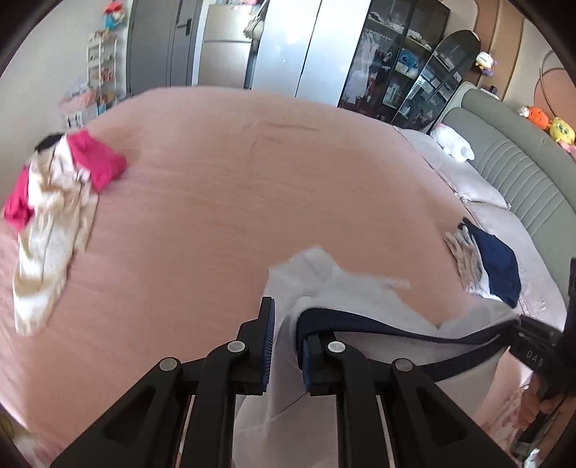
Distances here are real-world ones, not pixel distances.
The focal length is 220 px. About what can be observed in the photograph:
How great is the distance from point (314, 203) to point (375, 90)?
1.726 m

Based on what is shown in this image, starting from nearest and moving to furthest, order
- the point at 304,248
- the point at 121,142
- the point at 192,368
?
1. the point at 192,368
2. the point at 304,248
3. the point at 121,142

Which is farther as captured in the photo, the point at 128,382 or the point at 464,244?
the point at 464,244

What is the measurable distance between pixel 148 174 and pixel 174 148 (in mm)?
106

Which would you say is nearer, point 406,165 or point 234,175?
point 234,175

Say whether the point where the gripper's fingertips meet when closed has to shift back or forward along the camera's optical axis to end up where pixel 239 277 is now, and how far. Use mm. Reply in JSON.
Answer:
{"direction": "forward", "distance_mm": 125}

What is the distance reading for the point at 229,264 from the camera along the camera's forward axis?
0.264 metres

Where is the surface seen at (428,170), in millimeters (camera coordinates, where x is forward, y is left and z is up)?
(689, -552, 286)

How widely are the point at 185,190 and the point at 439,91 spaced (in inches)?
85.51

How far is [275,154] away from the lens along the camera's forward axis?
462 millimetres

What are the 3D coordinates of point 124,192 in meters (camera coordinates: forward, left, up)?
(0.302, 0.274, 0.090)

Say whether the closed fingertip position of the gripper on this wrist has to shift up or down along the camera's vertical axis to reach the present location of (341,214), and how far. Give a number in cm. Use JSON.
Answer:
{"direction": "up", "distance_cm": 8.7}

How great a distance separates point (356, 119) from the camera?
87.5 cm

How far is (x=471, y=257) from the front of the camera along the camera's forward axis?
0.335m

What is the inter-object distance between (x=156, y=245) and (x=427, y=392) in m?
0.300

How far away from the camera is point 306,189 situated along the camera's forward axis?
0.397 metres

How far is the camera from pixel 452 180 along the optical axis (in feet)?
2.227

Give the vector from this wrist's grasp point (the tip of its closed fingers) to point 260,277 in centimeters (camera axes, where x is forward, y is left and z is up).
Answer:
(13.3, 2.8, -0.3)

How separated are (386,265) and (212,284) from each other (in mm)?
253

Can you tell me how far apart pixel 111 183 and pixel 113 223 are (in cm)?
11.5

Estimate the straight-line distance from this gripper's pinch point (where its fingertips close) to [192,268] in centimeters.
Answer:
16.1

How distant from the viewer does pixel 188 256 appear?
258mm

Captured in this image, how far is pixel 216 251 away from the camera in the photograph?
272 millimetres

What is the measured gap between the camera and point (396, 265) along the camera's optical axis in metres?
0.326

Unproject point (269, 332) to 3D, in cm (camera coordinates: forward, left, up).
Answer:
(8.7, 0.6, -3.6)

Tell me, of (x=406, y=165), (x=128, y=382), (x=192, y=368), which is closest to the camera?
(x=192, y=368)

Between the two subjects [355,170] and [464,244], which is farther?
[355,170]
